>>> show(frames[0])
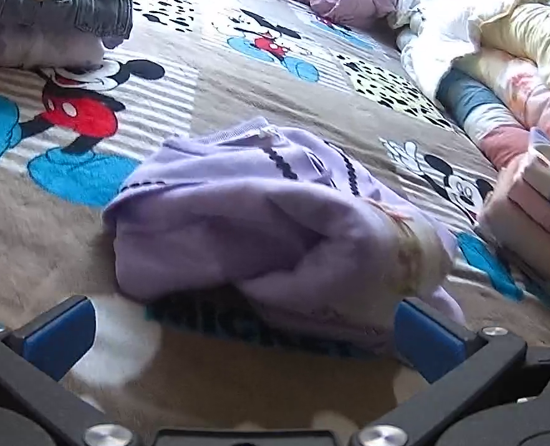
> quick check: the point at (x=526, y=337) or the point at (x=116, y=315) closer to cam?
The point at (x=116, y=315)
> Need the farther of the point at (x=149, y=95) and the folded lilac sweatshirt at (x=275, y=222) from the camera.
The point at (x=149, y=95)
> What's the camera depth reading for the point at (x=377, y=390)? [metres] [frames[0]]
~0.342m
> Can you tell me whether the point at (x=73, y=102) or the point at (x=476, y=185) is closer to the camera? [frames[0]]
The point at (x=73, y=102)
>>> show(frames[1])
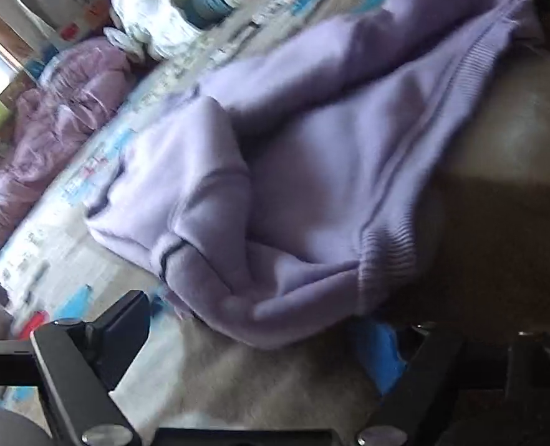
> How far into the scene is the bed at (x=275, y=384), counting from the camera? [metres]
~0.150m
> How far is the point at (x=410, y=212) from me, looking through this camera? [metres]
~0.146m
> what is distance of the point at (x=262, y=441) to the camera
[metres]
~0.062m
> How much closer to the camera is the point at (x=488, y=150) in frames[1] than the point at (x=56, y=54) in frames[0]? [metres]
0.315m
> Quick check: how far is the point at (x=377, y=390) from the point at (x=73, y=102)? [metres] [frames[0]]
~0.406m
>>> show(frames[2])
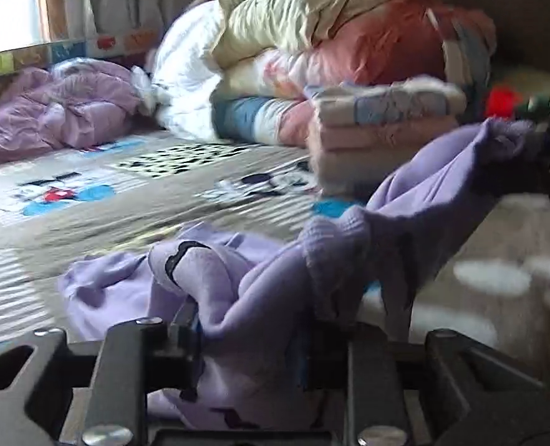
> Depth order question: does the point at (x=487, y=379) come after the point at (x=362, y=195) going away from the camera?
No
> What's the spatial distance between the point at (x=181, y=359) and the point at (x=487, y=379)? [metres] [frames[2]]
~0.066m
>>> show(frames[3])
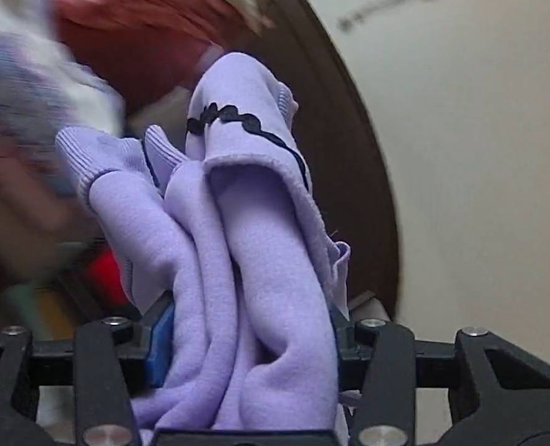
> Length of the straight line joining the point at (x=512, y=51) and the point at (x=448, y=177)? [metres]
~0.423m
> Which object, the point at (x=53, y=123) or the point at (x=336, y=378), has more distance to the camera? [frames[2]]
The point at (x=53, y=123)
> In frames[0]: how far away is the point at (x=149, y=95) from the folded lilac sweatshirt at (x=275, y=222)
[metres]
~0.328m
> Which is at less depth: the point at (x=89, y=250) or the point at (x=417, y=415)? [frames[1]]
The point at (x=417, y=415)
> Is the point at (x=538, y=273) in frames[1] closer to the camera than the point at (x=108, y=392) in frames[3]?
No
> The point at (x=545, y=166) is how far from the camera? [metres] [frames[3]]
~1.105m
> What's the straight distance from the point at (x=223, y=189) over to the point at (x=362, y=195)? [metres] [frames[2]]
~0.239m
